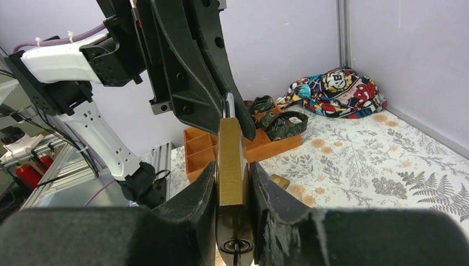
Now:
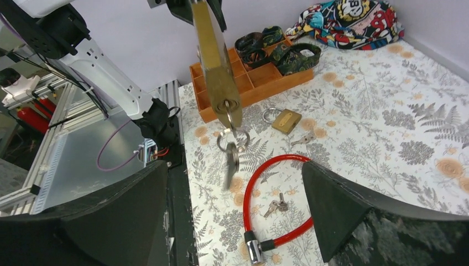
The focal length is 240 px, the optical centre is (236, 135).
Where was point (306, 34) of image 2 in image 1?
[295, 103]
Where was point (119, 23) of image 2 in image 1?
[120, 90]
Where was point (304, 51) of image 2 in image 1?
[293, 119]
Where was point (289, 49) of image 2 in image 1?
[277, 116]
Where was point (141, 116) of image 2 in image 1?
[123, 179]
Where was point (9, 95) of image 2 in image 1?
[8, 152]
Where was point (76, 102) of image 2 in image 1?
[71, 160]
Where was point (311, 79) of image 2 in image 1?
[300, 145]
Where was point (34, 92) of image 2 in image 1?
[33, 150]
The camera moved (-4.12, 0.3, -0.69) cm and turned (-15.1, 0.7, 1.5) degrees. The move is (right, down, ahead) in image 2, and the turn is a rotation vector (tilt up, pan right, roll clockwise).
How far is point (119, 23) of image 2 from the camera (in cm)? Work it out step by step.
Same point in image 1: (120, 90)
Lens distortion: small
Without the rotation = (120, 90) rotated by (15.1, -0.7, -1.5) degrees = (104, 22)
Shift in x = 104 - 119 = -15 px
Pixels from centre = 104 - 236 = -132 px
Depth = (focal length * move right - pixels from centre * move ahead) / shift = (240 * (-4.12) - (-132) * (-0.69)) / (-15) = (-988.8 - 91.08) / (-15) = -1079.88 / (-15) = 72.0 cm
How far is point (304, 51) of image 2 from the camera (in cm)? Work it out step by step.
Same point in image 1: (293, 119)
Lens distortion: small
Without the rotation = (293, 119) rotated by (15.1, -0.7, -1.5) degrees = (292, 51)
Shift in x = 292 - 304 = -12 px
Pixels from centre = 292 - 236 = 56 px
Depth = (focal length * move right - pixels from centre * move ahead) / shift = (240 * (-4.12) - 56 * (-0.69)) / (-12) = (-988.8 - (-38.64)) / (-12) = -950.16 / (-12) = 79.2 cm
